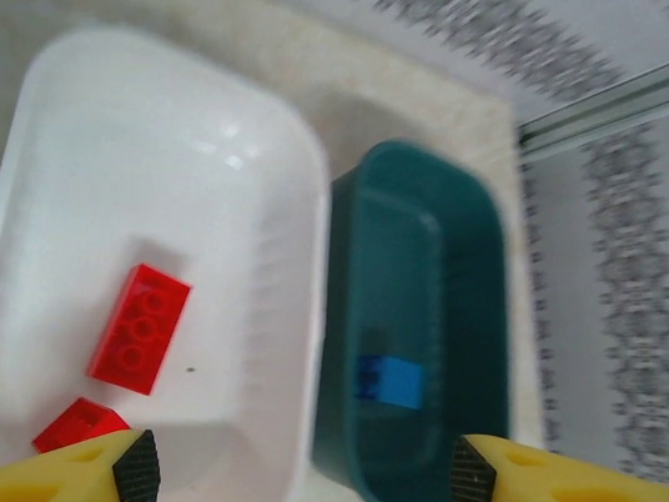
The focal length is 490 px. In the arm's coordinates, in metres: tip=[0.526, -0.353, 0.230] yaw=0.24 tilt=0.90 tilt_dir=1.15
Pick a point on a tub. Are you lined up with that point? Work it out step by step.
Tub: pixel (160, 161)
Spot straight below the gripper: (80, 412)
Offset right in the image ≈ 0.039 m
Offset up in the image ≈ 0.146 m
Image right, in the arm's axes = (cos(yaw), sin(yaw)) = (cos(0.24), sin(0.24)) = (0.971, 0.238)
Image up, in the arm's axes = (-sin(yaw), cos(yaw)) = (-0.238, 0.971)
Move = offset right · image right + offset up · image up = 0.039 · (0.971, 0.238) + 0.146 · (-0.238, 0.971) = (0.003, 0.151) m
Target = tip + move = (0.526, -0.353) + (0.003, 0.151) = (0.529, -0.202) m
Distance to move = √(0.003² + 0.151²) = 0.151 m
Lined up (within 0.02 m)? 0.151 ≥ 0.02, so no
